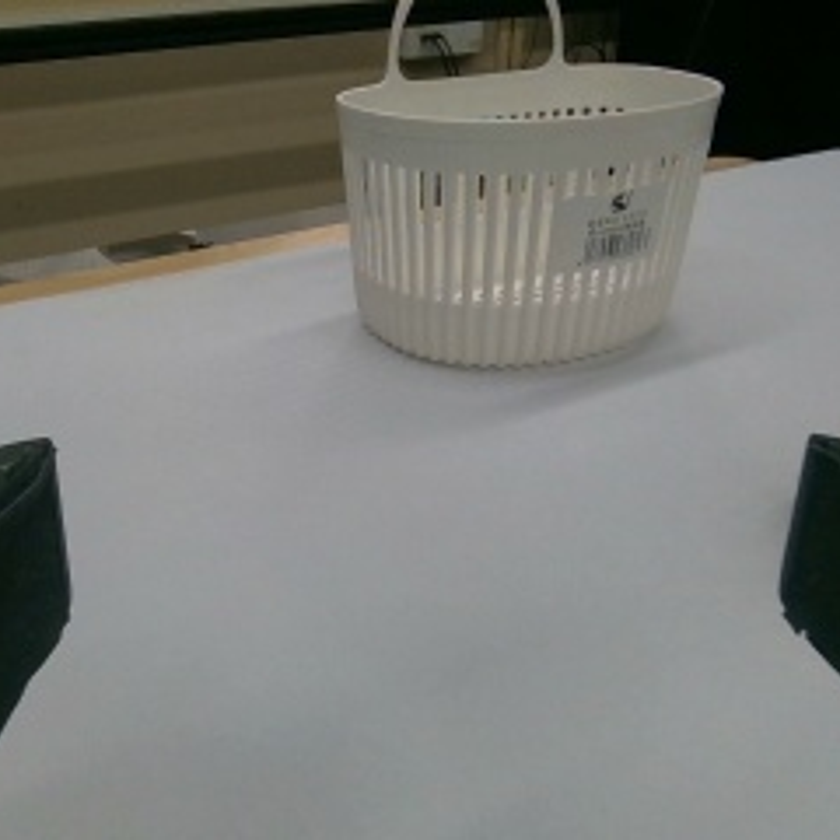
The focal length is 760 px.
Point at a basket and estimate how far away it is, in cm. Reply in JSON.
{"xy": [523, 173], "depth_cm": 27.0}
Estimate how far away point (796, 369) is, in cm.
31.2
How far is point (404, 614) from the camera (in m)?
0.207
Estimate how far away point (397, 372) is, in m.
0.324
